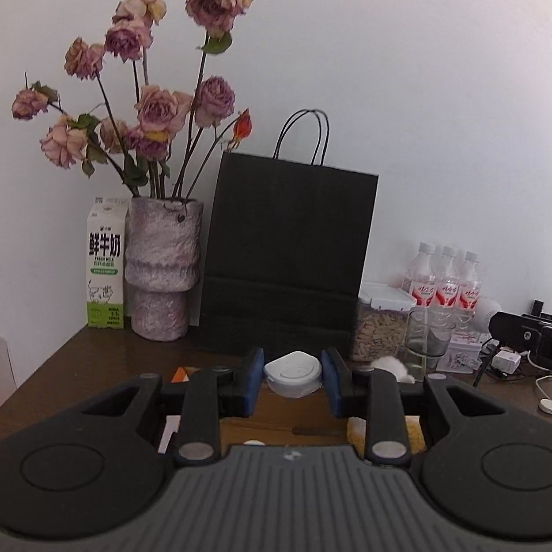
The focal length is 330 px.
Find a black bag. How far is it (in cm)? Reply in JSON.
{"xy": [288, 261], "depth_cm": 52.2}
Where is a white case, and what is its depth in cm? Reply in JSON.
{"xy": [293, 372], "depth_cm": 12.6}
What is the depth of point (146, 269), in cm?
49.0
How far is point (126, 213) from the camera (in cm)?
51.5
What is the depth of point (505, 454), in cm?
5.0
